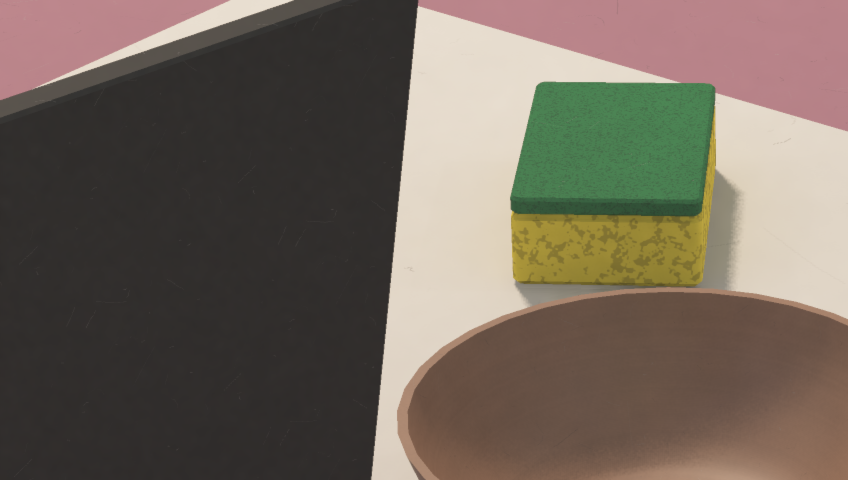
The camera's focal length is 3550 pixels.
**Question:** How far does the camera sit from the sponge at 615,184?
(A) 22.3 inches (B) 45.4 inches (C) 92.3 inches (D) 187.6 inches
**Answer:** (B) 45.4 inches

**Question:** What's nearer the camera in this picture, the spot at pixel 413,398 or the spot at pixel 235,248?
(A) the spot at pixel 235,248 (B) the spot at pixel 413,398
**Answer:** (A) the spot at pixel 235,248

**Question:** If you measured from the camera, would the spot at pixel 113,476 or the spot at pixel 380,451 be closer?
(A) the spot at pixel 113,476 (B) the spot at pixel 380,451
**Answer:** (A) the spot at pixel 113,476

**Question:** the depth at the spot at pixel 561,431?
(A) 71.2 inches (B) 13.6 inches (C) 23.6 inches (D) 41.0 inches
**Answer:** (D) 41.0 inches

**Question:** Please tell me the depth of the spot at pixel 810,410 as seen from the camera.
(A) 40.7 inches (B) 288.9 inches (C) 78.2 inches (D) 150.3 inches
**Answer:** (A) 40.7 inches

